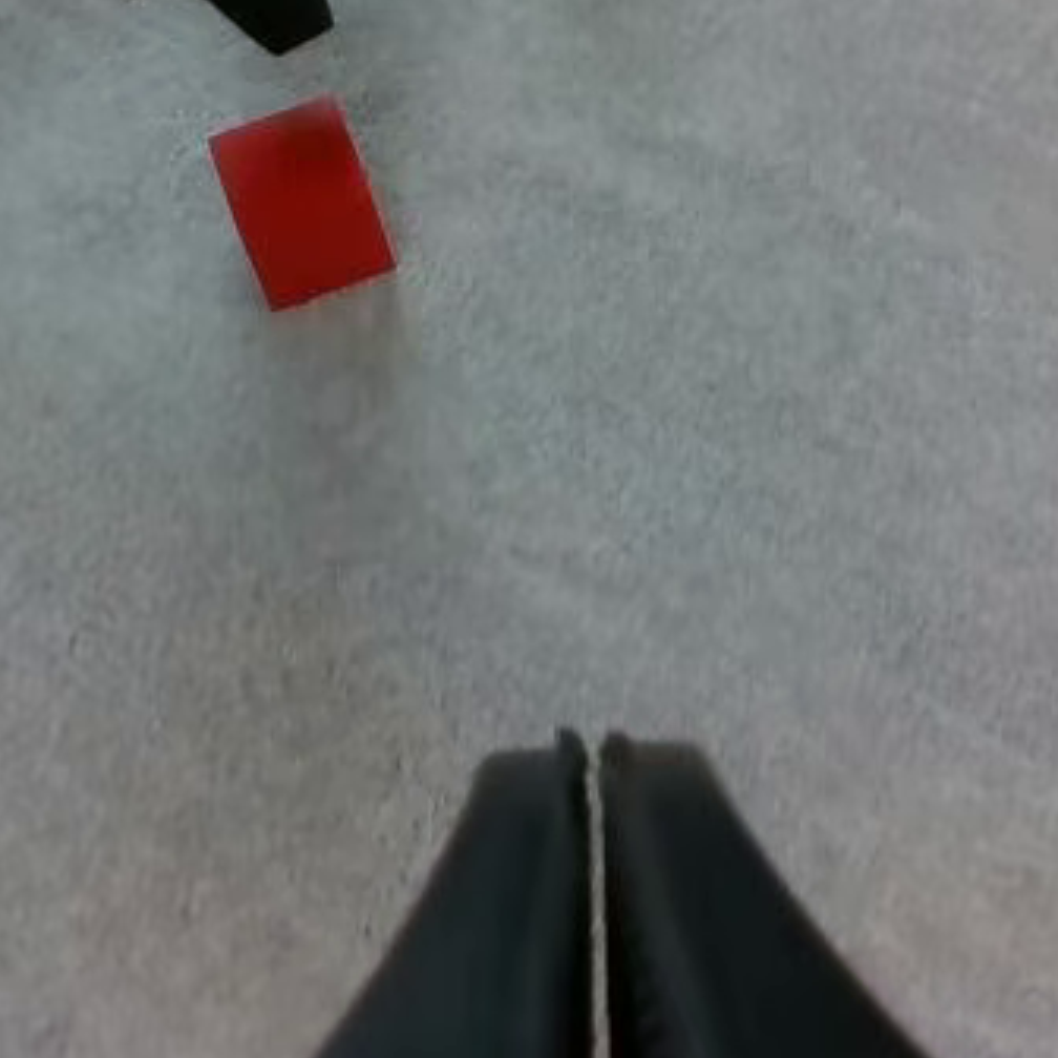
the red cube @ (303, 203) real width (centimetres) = 3.9
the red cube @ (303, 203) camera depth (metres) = 0.542
